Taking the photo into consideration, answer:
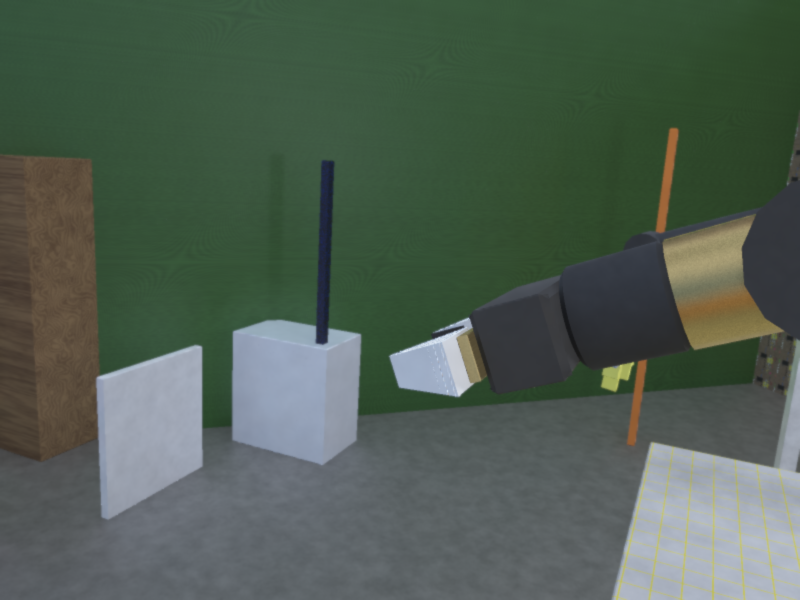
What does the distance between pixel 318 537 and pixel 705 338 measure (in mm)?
2170

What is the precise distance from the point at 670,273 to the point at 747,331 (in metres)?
0.041

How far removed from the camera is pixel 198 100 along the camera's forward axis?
9.195ft

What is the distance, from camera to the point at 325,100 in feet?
9.781

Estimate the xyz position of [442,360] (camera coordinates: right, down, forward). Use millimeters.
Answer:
(20, 28, 313)

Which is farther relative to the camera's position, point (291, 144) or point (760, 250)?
point (291, 144)

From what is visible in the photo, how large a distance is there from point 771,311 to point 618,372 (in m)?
0.804

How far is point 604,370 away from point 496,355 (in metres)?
0.795

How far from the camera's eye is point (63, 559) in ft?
6.835

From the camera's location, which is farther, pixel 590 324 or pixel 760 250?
pixel 590 324

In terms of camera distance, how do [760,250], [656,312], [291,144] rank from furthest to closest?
1. [291,144]
2. [656,312]
3. [760,250]

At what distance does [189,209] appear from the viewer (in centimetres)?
288.3

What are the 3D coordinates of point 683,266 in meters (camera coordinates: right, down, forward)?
(0.126, -0.015, 0.298)

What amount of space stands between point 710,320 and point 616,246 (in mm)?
3564

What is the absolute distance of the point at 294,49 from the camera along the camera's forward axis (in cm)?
289.0

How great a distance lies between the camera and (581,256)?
3623 millimetres

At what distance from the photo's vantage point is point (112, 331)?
113.43 inches

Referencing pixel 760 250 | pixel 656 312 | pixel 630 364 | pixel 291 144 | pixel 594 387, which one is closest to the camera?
pixel 760 250

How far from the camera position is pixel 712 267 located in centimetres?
29.1

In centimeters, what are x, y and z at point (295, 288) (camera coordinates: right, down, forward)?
(-48.4, -5.3, 311.7)

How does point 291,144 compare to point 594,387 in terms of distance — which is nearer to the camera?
point 291,144

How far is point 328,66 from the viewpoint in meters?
2.954

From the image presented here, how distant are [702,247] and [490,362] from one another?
10.8cm
